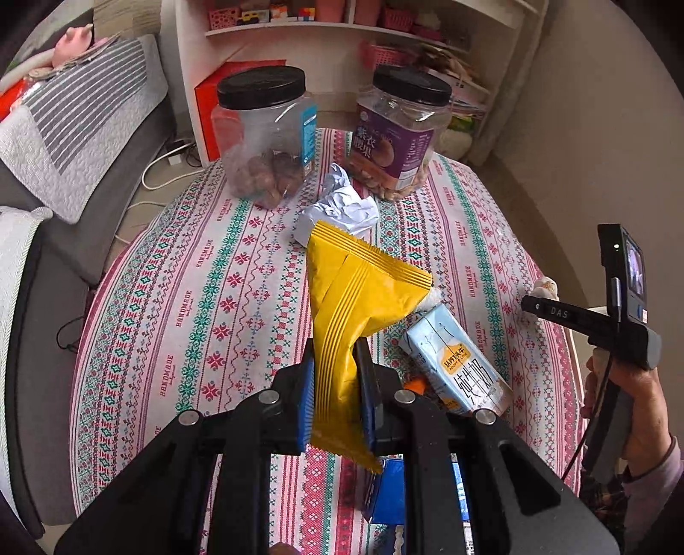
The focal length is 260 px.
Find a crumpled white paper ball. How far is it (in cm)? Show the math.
Pixel: (342, 209)
Edge pixels: (315, 203), (364, 234)
Span in the image = √((364 - 315)² + (234 - 203)²) = 58 px
Actual span ≈ 5.8 cm
Depth = focal length · actual span / span in the image = 260 · 5.8 / 58 = 26.0 cm
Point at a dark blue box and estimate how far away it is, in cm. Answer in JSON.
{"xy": [389, 490], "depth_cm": 14.2}
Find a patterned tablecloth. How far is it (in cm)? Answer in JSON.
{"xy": [205, 290], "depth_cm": 24.8}
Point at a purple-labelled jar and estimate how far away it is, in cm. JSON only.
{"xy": [397, 141], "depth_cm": 25.8}
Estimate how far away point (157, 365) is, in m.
0.202
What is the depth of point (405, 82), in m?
0.206
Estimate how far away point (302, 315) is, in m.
0.248
